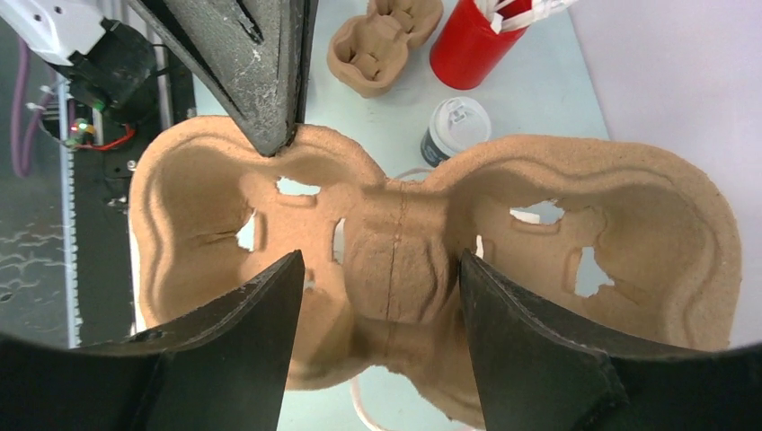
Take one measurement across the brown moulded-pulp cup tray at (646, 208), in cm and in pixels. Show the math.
Actual size ≈ 20.6 cm
Opposite edges: (140, 259), (737, 294)
Size in pixels = √((737 - 140)² + (294 - 259)²) = 598 px
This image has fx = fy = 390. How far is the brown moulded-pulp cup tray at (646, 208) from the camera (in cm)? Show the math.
Distance = focal length × actual size / size in pixels = 390 × 20.6 / 598 = 13.4 cm
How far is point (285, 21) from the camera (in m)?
0.115
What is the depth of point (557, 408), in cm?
6.7
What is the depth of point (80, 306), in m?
0.454
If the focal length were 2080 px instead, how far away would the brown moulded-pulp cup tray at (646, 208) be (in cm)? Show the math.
Distance = focal length × actual size / size in pixels = 2080 × 20.6 / 598 = 71.7 cm
